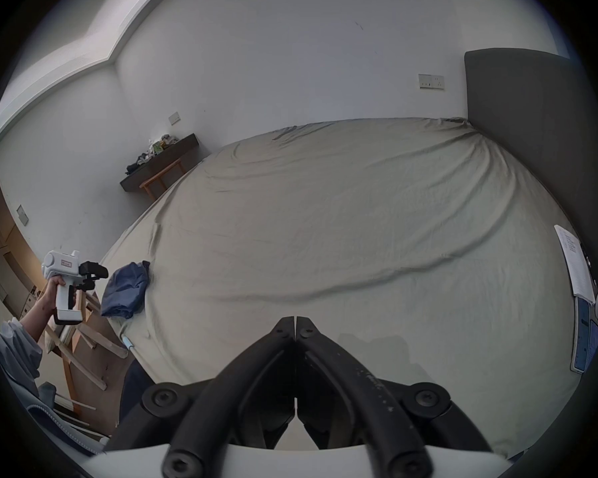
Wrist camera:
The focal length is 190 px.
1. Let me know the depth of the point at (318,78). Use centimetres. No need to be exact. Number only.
94
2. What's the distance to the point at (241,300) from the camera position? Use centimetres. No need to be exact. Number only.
32
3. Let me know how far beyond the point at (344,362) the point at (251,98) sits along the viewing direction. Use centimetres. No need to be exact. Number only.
109
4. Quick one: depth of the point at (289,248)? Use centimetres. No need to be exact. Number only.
38
